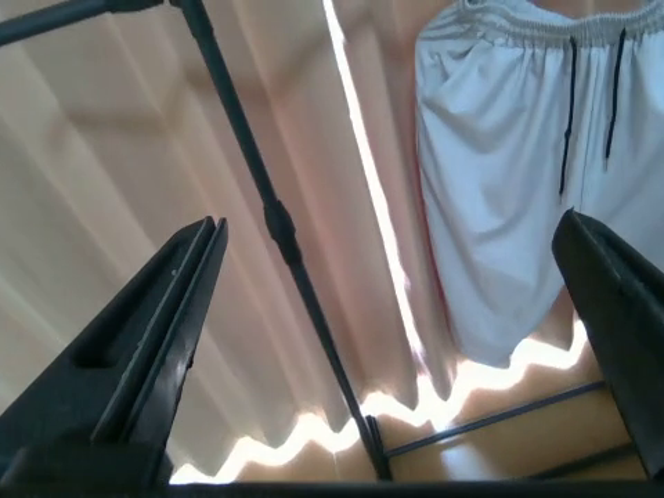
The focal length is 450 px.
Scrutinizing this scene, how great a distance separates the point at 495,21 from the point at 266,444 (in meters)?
1.106

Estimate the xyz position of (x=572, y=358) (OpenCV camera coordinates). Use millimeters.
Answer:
(651, 299, 1196)

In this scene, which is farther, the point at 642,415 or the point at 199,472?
the point at 199,472

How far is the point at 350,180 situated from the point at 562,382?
0.837 m

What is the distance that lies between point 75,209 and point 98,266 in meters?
0.125

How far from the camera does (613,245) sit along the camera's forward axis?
0.132m

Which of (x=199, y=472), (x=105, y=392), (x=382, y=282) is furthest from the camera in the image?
(x=199, y=472)

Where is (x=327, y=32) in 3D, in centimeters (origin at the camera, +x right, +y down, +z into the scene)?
(-0.7, -29.4, 61.5)

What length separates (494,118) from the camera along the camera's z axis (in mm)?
613

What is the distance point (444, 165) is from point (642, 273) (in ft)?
1.993

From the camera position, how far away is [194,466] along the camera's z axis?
4.042ft

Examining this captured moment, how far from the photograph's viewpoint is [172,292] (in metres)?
0.119

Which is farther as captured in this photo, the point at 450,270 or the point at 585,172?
the point at 450,270

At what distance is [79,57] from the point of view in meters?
0.605

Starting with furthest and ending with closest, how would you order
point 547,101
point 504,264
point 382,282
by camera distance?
point 382,282, point 504,264, point 547,101

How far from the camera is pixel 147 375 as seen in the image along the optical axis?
103mm

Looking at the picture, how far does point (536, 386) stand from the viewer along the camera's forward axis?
1.171 metres

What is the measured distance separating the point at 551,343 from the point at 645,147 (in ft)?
2.770

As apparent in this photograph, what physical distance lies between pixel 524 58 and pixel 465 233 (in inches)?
11.40

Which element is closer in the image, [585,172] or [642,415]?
[642,415]

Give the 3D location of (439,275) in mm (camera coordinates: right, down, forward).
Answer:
(211, 53, 889)

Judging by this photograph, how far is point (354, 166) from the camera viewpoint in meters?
0.751

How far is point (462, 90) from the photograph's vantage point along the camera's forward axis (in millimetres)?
609
